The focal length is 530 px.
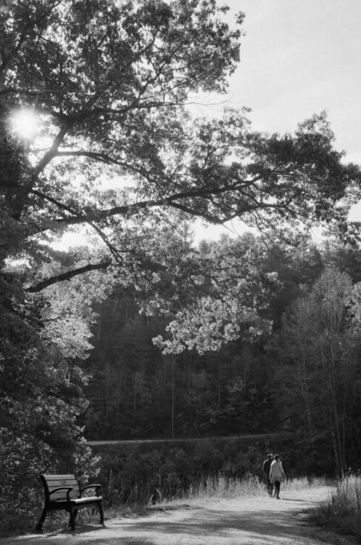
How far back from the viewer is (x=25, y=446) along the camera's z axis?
44.2 feet

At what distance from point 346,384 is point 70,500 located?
33.0 metres

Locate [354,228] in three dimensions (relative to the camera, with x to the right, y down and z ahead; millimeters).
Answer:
(4357, -1088, 13270)

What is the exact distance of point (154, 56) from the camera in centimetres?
1136

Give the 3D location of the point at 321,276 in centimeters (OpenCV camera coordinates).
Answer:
(1121, 36, 4195)

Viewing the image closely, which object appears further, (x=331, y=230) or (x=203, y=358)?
(x=203, y=358)

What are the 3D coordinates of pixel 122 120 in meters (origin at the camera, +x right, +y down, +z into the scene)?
(-1.25, -3.29, 11.72)

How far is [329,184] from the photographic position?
1268 cm

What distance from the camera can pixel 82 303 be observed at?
16.6 m

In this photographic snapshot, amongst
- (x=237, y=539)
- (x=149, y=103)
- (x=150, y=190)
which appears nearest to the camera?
(x=237, y=539)

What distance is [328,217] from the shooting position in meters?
13.4

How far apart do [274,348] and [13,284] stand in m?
34.5

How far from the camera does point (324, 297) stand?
132 feet

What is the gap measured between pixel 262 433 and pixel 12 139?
41.6 metres

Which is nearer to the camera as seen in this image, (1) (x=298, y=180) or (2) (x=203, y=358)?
(1) (x=298, y=180)

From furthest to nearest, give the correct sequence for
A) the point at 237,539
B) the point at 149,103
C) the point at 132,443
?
the point at 132,443
the point at 149,103
the point at 237,539

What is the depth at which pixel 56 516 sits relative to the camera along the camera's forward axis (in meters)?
10.9

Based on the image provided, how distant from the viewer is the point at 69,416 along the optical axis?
1473cm

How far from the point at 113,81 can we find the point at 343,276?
108ft

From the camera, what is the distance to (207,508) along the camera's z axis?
11103 millimetres

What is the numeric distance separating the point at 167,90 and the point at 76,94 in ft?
8.17

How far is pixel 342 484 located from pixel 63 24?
12208 millimetres

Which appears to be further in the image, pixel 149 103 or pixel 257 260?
pixel 257 260
